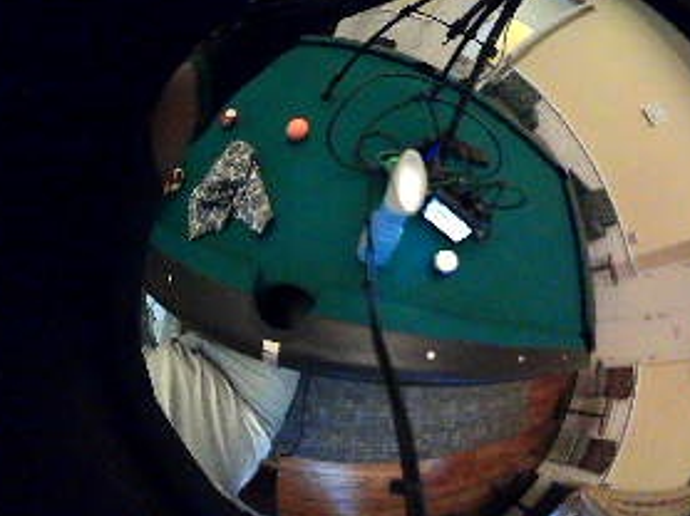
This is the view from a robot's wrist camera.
[request] What's the distance from my viewpoint to the surface at (472, 338)?
[reply] 310mm
[request] What's the distance from my viewpoint to the surface at (420, 281)?
[reply] 381mm
[request] What's the distance from my viewpoint to the surface at (318, 179)?
[reply] 442mm
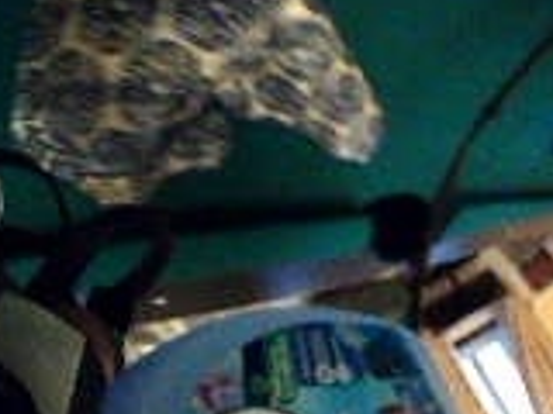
[request] What's the distance from my viewpoint to the surface at (544, 25)?
[reply] 128mm
[request] What's the distance from my viewpoint to the surface at (216, 174)?
[reply] 225mm
[request] What's the distance from my viewpoint to the surface at (378, 160)?
[reply] 245mm
